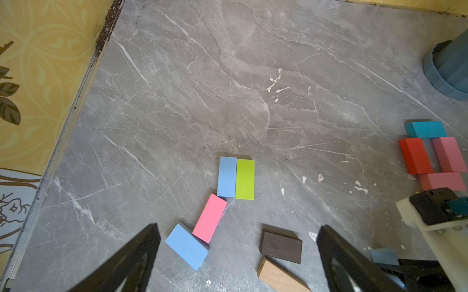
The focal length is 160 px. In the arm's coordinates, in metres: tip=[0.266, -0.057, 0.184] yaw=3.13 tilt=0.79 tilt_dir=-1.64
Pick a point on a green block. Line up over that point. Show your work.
Green block: at (246, 165)
Where the gripper would land: (229, 211)
Gap right in the image ≈ 0.027 m
Gap up in the image ≈ 0.067 m
Image right, in the arm's axes = (cos(yaw), sin(yaw)) = (cos(3.13), sin(3.13)) = (-1.000, 0.012)
Image up, in the arm's axes = (-sin(yaw), cos(yaw)) = (-0.012, -1.000)
Move = gap right × image right + gap up × image up = 0.027 × (-1.000, 0.012) + 0.067 × (-0.012, -1.000) = (-0.028, -0.067) m
Goal = tip + move = (0.266, -0.057) + (-0.028, -0.067) = (0.238, -0.124) m
Length of the move = √((-0.028)² + (-0.067)²) = 0.073 m
Lined up already (within 0.02 m)? 0.073 ≥ 0.02, so no
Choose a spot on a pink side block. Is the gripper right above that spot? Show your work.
Pink side block: at (203, 230)
Where the gripper would land: (229, 211)
Gap right in the image ≈ -0.038 m
Gap up in the image ≈ -0.023 m
Image right, in the arm's axes = (cos(yaw), sin(yaw)) = (cos(3.13), sin(3.13)) = (-1.000, 0.012)
Image up, in the arm's axes = (-sin(yaw), cos(yaw)) = (-0.012, -1.000)
Move = gap right × image right + gap up × image up = -0.038 × (-1.000, 0.012) + (-0.023) × (-0.012, -1.000) = (0.038, 0.023) m
Goal = tip + move = (0.266, -0.057) + (0.038, 0.023) = (0.304, -0.034) m
Length of the move = √(0.038² + 0.023²) = 0.044 m
Lined up (within 0.02 m)? 0.044 ≥ 0.02, so no
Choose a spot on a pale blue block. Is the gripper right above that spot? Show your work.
Pale blue block: at (192, 250)
Where the gripper would land: (229, 211)
Gap right in the image ≈ -0.052 m
Gap up in the image ≈ -0.048 m
Image right, in the arm's axes = (cos(yaw), sin(yaw)) = (cos(3.13), sin(3.13)) = (-1.000, 0.012)
Image up, in the arm's axes = (-sin(yaw), cos(yaw)) = (-0.012, -1.000)
Move = gap right × image right + gap up × image up = -0.052 × (-1.000, 0.012) + (-0.048) × (-0.012, -1.000) = (0.053, 0.047) m
Goal = tip + move = (0.266, -0.057) + (0.053, 0.047) = (0.319, -0.010) m
Length of the move = √(0.053² + 0.047²) = 0.071 m
Lined up (within 0.02 m)? 0.071 ≥ 0.02, so no
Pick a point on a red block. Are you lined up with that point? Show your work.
Red block: at (416, 159)
Where the gripper would land: (229, 211)
Gap right in the image ≈ 0.333 m
Gap up in the image ≈ 0.077 m
Image right, in the arm's axes = (cos(yaw), sin(yaw)) = (cos(3.13), sin(3.13)) = (-1.000, 0.012)
Image up, in the arm's axes = (-sin(yaw), cos(yaw)) = (-0.012, -1.000)
Move = gap right × image right + gap up × image up = 0.333 × (-1.000, 0.012) + 0.077 × (-0.012, -1.000) = (-0.334, -0.073) m
Goal = tip + move = (0.266, -0.057) + (-0.334, -0.073) = (-0.068, -0.130) m
Length of the move = √((-0.334)² + (-0.073)²) = 0.342 m
Lined up (within 0.02 m)? 0.342 ≥ 0.02, so no
